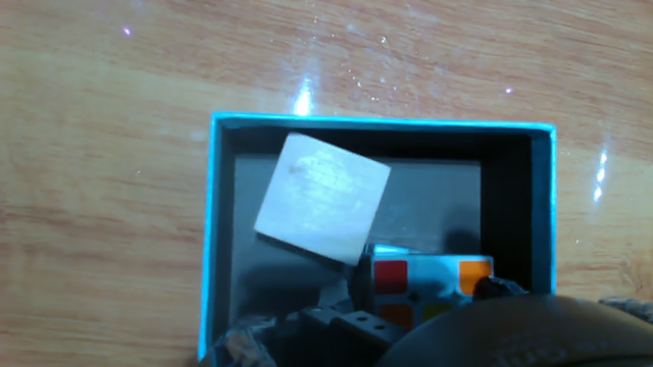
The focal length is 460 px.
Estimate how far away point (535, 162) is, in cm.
20.9
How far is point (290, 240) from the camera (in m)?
0.199
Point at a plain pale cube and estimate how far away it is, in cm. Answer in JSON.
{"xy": [328, 184], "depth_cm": 20.3}
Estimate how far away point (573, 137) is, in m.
0.278
